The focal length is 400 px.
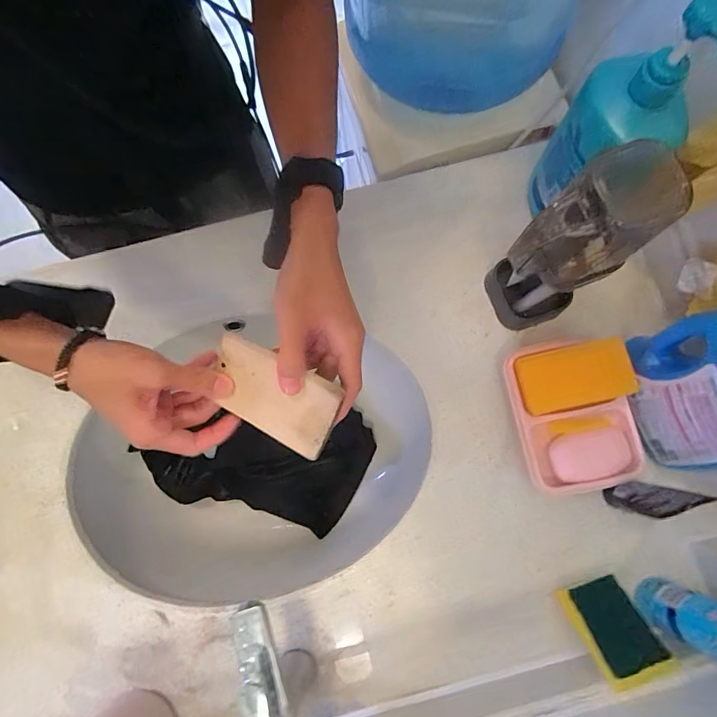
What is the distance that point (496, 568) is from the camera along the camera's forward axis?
0.425 meters

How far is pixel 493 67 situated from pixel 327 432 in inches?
17.62

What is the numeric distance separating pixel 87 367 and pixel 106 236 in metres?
0.379

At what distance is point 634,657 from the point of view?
353 millimetres

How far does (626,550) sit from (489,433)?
183 millimetres

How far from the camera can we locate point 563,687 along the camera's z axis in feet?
1.168

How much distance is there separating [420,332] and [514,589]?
0.303 meters

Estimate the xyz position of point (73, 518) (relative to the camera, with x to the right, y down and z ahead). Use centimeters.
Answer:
(-32.0, 18.1, 44.8)

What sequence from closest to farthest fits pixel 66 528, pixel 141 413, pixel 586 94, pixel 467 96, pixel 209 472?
pixel 141 413
pixel 586 94
pixel 66 528
pixel 467 96
pixel 209 472

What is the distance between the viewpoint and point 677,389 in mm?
375

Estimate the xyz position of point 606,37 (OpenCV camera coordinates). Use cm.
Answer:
(27.6, -35.7, 46.0)

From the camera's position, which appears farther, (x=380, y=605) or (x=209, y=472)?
(x=209, y=472)

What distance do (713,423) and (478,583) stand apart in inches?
10.54

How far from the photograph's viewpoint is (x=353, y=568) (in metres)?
0.433

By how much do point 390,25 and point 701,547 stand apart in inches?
24.80

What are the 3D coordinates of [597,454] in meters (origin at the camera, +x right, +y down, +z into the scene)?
(0.250, 0.102, 0.418)

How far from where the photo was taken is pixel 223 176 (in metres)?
0.566

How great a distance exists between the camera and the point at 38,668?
41.0 centimetres

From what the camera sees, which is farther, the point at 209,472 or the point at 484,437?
the point at 209,472

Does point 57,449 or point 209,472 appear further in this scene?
point 209,472

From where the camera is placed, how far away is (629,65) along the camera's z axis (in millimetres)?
342

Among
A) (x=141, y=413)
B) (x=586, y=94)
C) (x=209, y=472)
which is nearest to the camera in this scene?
(x=141, y=413)

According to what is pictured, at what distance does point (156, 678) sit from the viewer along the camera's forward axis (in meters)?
0.409
